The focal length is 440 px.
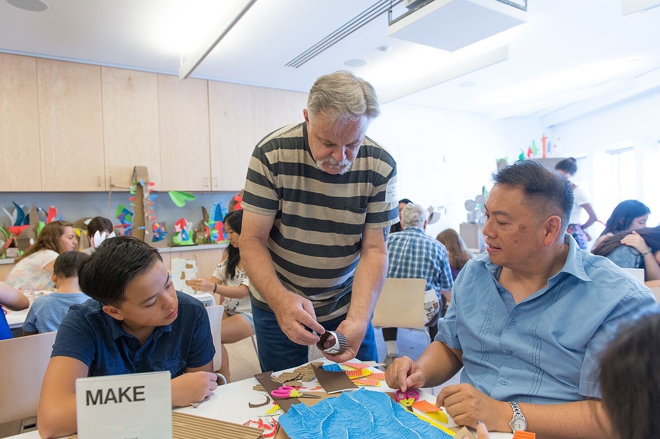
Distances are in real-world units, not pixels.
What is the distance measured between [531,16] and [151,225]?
15.2 feet

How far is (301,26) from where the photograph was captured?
414 cm

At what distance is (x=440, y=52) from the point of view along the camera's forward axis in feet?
16.5

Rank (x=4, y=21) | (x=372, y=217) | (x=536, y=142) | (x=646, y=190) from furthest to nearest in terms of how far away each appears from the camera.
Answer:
1. (x=536, y=142)
2. (x=646, y=190)
3. (x=4, y=21)
4. (x=372, y=217)

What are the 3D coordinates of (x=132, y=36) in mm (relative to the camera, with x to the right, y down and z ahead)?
(-1928, -1784, 4293)

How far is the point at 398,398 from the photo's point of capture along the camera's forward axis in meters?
1.15

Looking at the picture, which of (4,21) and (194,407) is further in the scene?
(4,21)

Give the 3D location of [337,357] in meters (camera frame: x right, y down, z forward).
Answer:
(0.02, 0.40, 1.28)

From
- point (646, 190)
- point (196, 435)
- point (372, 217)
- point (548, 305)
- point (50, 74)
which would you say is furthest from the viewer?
point (646, 190)

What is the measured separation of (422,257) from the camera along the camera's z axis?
3.38 m

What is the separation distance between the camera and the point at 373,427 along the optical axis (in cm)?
97

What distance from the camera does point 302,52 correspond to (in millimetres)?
4848

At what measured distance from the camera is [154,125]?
5.29 metres

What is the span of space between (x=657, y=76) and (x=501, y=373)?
7.29 m

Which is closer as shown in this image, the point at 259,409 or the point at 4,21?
the point at 259,409

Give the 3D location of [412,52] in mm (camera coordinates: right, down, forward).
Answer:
(927, -1882, 4945)

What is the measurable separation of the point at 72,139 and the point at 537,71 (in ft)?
19.1

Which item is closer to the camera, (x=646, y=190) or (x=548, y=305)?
(x=548, y=305)

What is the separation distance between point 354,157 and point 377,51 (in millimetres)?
3878

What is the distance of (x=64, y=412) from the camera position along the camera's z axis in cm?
100

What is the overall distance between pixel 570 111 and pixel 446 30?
6.10 m

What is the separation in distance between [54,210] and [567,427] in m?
5.35

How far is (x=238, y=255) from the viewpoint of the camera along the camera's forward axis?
10.8ft
